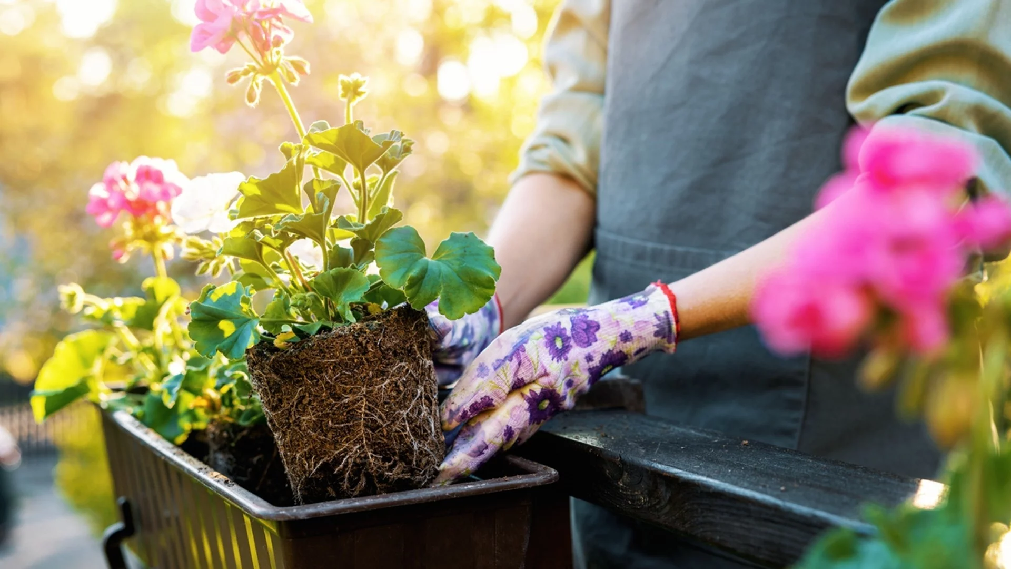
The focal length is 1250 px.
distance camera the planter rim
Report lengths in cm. around 68.9 cm
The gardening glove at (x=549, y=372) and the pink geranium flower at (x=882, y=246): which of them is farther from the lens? the gardening glove
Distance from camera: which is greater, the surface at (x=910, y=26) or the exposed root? the surface at (x=910, y=26)
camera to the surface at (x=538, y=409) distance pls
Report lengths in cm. around 84.8 cm
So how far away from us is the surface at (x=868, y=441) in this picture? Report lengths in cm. around 108.5 cm
